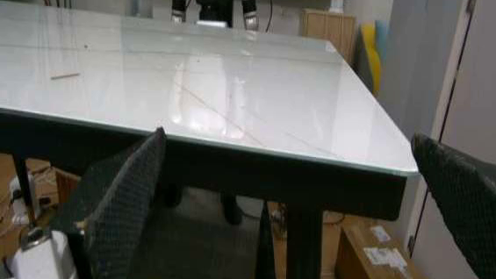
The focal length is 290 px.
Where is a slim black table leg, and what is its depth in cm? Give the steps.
Location: (304, 222)
Endpoints: (287, 265), (320, 266)
Apparent span = sqrt((320 - 287)^2 + (266 - 265)^2) = 33 px
Actual span: about 4.2 cm
Depth = focal length * actual span / apparent span = 290 * 4.2 / 33 = 36.9 cm
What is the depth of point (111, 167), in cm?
9.0
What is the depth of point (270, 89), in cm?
38.9
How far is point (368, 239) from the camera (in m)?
1.119
